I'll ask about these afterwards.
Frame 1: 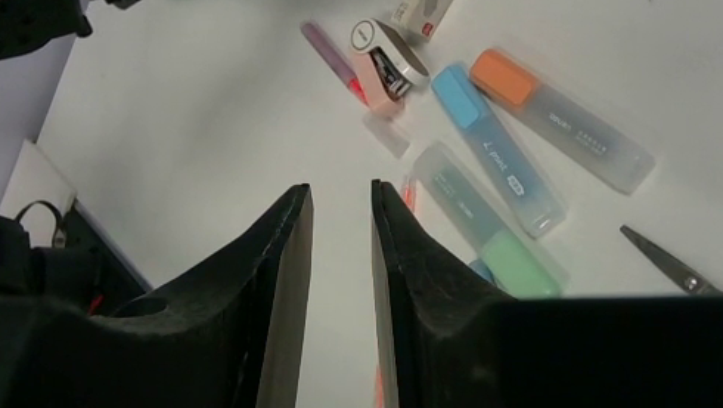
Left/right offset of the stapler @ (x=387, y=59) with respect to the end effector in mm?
right 24
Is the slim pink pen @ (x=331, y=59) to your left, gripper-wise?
yes
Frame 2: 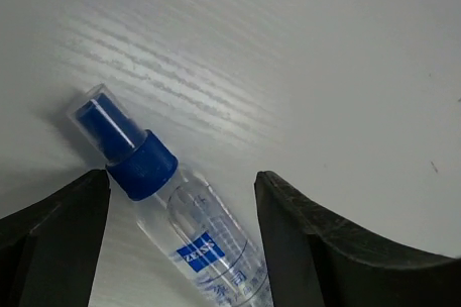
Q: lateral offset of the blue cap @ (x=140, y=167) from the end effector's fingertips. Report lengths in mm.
left 14
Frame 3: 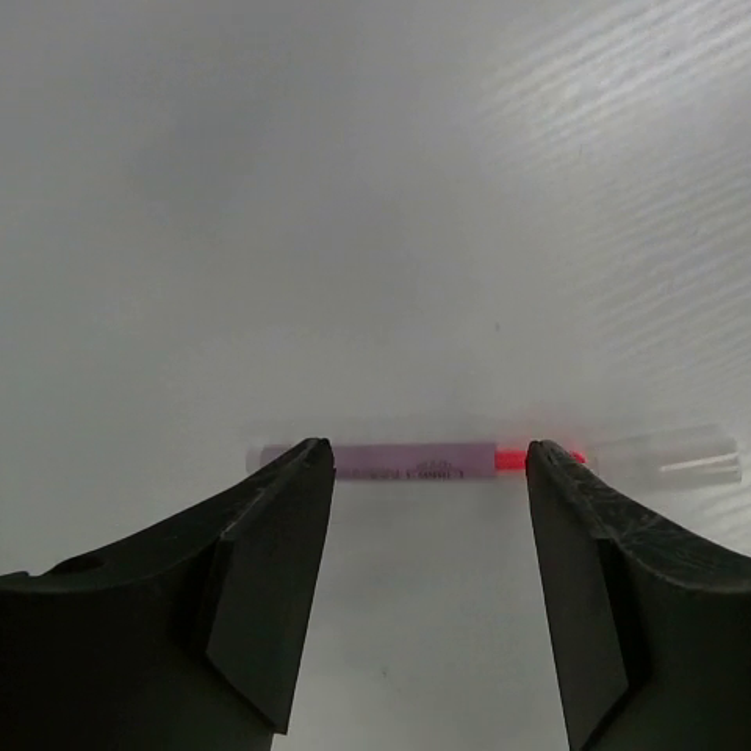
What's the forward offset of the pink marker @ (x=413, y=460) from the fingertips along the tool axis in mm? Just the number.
19
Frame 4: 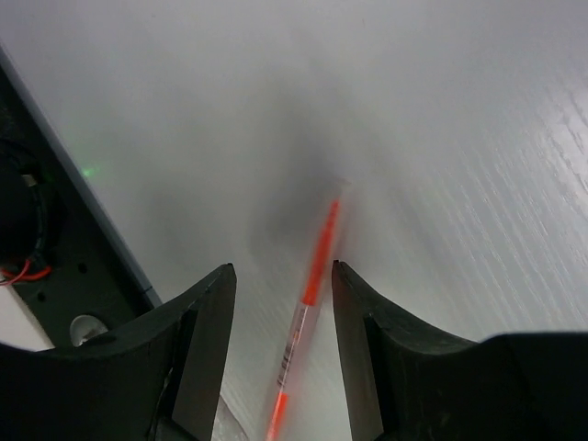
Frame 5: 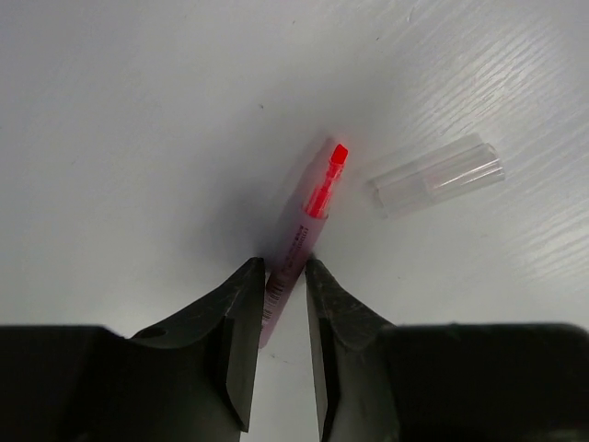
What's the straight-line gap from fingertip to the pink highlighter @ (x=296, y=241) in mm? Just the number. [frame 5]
18
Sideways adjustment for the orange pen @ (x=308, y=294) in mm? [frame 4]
right 11
